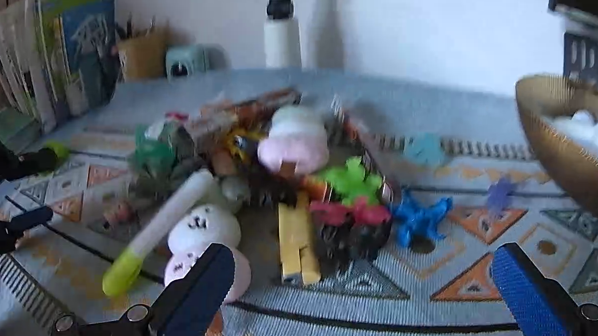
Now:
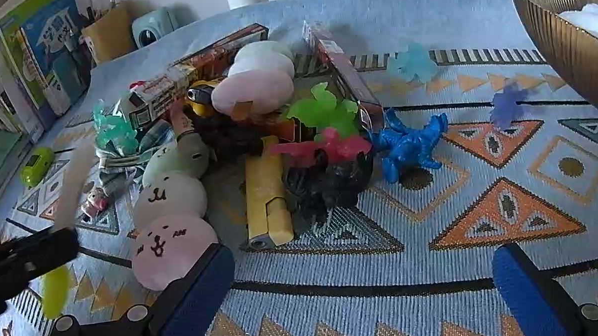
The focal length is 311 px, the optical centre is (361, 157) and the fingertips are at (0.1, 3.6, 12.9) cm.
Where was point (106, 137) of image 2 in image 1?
[143, 157]
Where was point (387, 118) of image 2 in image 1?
[404, 195]
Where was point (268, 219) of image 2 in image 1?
[301, 262]
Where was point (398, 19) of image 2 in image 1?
[416, 106]
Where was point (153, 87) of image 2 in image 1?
[200, 125]
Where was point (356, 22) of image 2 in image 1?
[380, 104]
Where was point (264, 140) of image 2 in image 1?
[297, 194]
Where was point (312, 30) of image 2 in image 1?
[343, 106]
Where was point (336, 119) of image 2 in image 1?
[363, 189]
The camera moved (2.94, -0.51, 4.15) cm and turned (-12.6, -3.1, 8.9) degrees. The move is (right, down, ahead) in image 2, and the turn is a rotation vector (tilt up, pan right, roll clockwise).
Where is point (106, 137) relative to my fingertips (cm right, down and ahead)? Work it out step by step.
In image 1: (143, 157)
Lens distortion: too large to triangulate
Depth ≈ 18.7 cm
Right of the camera ≈ -20.5 cm
Down from the camera ≈ -1.6 cm
Offset = (right, down, depth) - fingertips = (-20.5, -1.6, 18.7) - (0.1, 3.6, 12.9) = (-20.6, -5.2, 5.8) cm
If I closed now, would that point be between the fingertips? no
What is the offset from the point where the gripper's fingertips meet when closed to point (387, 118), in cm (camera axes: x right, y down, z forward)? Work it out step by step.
In image 1: (404, 195)
Lens distortion: small
Without the rotation = (404, 195) rotated by (12.6, 3.1, -8.9) degrees = (421, 118)
Disparity in x = 421 - 387 = 34 px
Pixels from centre = 421 - 361 = 60 px
Depth = (focal length * move right - pixels from centre * move ahead) / disparity = (311 * 2.94 - 60 * 4.15) / 34 = (914.34 - 249) / 34 = 665.34 / 34 = 19.6 cm
Right of the camera = (x - centre x) * depth / focal length = (387 - 361) * 19.6 / 311 = 1.6 cm
Down from the camera = (y - centre y) * depth / focal length = (118 - 157) * 19.6 / 311 = -2.5 cm
Offset = (right, down, depth) - fingertips = (1.6, -2.5, 19.6) - (0.1, 3.6, 12.9) = (1.5, -6.1, 6.7) cm
If I closed now, would that point be between the fingertips? no
